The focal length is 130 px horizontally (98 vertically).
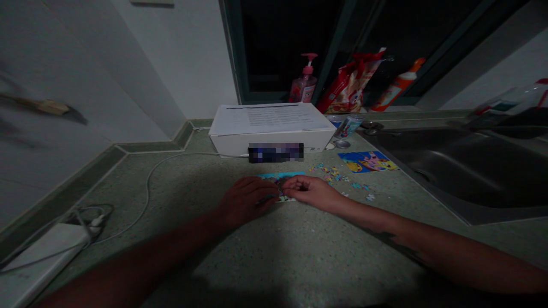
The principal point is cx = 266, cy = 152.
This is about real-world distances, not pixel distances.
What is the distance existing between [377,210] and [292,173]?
20.4 centimetres

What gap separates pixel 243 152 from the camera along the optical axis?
1.277 ft

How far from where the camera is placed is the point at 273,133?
35.4cm

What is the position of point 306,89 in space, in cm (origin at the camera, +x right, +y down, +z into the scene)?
(14.9, -31.2, 49.2)

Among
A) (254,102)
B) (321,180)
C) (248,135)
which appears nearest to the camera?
(321,180)

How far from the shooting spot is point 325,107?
1.891 feet

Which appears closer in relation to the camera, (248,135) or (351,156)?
(248,135)

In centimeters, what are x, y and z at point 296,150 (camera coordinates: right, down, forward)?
(8.9, -1.3, 39.8)

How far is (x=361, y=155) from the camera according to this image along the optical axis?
1.469ft

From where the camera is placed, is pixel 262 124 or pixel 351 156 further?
pixel 351 156

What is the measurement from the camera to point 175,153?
445mm

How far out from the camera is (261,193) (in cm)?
24.4

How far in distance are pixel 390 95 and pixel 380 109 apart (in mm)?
73

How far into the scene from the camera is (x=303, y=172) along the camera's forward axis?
1.278 feet

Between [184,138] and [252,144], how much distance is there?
293mm

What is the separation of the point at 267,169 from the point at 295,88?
412 millimetres

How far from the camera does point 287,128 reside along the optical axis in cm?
36.4

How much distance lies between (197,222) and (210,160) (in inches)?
8.67

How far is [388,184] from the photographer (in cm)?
35.7

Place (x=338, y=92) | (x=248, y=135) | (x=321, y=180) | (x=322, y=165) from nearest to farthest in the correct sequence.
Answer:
(x=321, y=180)
(x=248, y=135)
(x=322, y=165)
(x=338, y=92)

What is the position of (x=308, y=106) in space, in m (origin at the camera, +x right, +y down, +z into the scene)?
(0.150, -0.221, 0.473)

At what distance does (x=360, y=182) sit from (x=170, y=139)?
1.964ft

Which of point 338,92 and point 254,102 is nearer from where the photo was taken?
point 338,92
